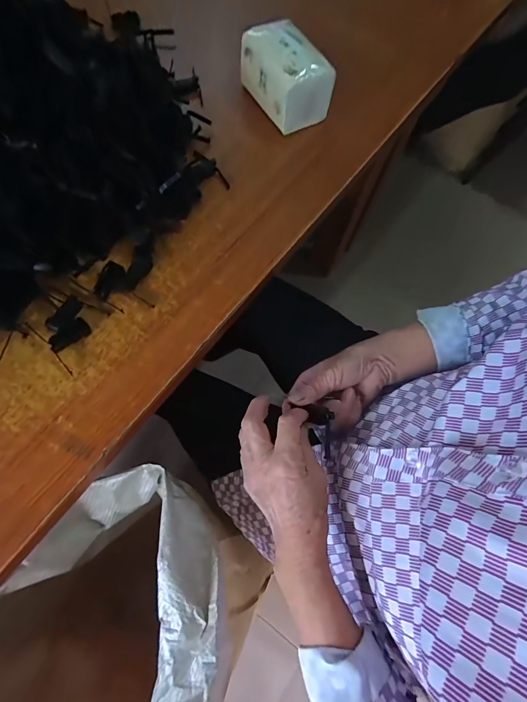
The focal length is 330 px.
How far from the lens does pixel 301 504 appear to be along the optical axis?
0.29 metres

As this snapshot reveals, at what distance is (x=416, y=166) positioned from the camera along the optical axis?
1.28 m

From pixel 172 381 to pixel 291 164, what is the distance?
381 millimetres

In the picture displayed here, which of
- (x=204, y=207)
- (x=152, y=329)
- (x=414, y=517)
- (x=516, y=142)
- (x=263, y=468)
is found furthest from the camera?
(x=516, y=142)

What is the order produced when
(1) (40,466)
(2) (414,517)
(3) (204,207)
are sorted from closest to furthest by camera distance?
(2) (414,517) → (1) (40,466) → (3) (204,207)

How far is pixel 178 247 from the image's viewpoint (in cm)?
45.4

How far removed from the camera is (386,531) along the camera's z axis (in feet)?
0.85

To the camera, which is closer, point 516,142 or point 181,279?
point 181,279

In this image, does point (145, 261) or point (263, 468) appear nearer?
point (263, 468)

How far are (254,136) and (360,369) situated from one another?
42.1 centimetres

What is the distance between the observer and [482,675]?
151mm

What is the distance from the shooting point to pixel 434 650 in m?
0.17

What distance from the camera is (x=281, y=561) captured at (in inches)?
11.43

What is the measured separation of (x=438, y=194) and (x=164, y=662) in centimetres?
162.0

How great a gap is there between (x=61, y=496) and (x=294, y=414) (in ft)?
0.83

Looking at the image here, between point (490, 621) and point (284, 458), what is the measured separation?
16.4 centimetres

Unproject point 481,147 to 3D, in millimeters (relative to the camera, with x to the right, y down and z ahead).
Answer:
(750, -698, 1210)

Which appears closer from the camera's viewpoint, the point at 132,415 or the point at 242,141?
the point at 132,415

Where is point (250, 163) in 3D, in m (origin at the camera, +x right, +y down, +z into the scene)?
(-0.021, -0.282, 0.526)

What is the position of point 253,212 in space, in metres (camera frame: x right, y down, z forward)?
(-0.015, -0.195, 0.489)

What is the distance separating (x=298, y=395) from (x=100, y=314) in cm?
26.2

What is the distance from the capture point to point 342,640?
255 mm

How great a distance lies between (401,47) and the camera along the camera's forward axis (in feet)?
2.43
